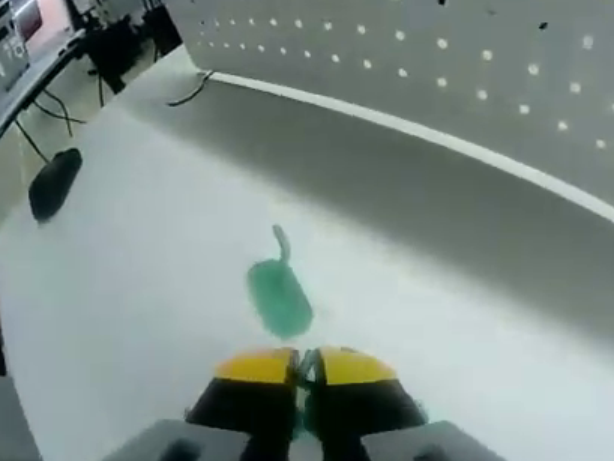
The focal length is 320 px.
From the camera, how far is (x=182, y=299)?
0.606ft

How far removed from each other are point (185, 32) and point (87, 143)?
0.203m

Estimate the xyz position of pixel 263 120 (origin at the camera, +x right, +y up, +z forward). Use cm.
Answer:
(-3.7, 9.3, 25.9)

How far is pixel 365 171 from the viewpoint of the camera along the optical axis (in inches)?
8.02

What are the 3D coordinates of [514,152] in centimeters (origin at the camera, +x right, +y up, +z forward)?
(12.7, 4.4, 16.1)

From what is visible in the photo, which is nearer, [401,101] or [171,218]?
[401,101]

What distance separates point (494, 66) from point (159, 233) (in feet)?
0.793

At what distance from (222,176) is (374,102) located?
12.5 cm

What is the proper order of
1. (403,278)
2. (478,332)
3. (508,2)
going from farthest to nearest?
(403,278) → (478,332) → (508,2)

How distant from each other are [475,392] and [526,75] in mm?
156

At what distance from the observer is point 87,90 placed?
2.695m

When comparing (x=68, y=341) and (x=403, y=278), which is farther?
(x=68, y=341)

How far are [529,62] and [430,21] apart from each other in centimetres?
5.6

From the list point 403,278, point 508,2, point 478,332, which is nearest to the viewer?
point 508,2

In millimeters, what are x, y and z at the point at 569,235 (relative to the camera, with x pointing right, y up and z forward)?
(157, -8, 142)

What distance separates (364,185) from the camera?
0.651 ft

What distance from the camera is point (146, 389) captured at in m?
0.156

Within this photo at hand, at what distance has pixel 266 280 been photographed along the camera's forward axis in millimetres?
171

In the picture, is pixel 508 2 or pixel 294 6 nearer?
pixel 508 2

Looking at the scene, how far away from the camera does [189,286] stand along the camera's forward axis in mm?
189

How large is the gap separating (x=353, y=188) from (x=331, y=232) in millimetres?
34

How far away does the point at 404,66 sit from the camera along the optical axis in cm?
16.7

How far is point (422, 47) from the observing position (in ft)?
0.483
